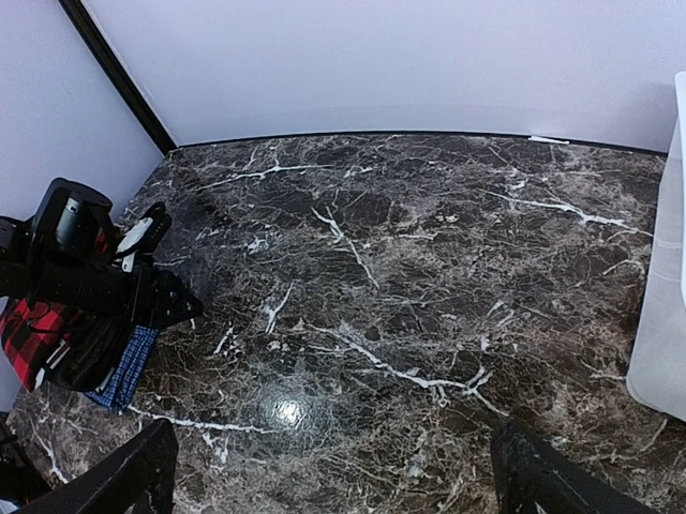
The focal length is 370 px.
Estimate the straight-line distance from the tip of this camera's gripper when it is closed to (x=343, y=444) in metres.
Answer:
0.25

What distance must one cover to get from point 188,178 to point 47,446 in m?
0.55

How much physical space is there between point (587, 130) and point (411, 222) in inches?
12.86

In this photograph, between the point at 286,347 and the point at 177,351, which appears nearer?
the point at 286,347

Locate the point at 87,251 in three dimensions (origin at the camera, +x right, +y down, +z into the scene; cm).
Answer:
(-24.1, -0.7, 30.5)

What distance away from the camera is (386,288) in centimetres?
40.0

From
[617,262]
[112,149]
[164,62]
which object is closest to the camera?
[617,262]

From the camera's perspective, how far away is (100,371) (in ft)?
1.28

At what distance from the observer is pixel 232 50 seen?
21.78 inches

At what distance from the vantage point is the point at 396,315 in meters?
0.38

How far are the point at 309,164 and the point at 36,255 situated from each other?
1.371 feet

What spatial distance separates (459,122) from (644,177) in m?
0.30

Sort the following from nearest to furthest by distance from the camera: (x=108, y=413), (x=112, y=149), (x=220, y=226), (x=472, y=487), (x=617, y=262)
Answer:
(x=472, y=487)
(x=617, y=262)
(x=108, y=413)
(x=220, y=226)
(x=112, y=149)

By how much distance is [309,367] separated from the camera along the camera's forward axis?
0.37m

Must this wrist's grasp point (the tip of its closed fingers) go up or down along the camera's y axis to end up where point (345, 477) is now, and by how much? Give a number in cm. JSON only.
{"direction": "down", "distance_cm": 14.7}

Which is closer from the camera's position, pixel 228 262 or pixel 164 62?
pixel 228 262

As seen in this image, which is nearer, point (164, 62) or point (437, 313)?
point (437, 313)

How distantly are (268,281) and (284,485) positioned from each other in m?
0.24

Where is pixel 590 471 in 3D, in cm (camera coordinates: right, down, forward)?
(22.0, 18.4, 22.4)

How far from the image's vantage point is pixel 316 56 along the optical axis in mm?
520

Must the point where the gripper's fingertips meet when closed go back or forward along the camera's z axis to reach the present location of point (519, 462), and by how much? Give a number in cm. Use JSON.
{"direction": "back", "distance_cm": 1.8}

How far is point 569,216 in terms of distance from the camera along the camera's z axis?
0.38 meters

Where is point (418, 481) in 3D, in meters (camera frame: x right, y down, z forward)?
(0.074, 0.194, 0.272)

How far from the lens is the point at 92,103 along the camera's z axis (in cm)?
62.7

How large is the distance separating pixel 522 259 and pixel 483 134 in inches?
10.01

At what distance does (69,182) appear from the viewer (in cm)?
29.1

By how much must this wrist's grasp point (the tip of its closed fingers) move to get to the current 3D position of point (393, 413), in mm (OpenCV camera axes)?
(56, 93, 223)
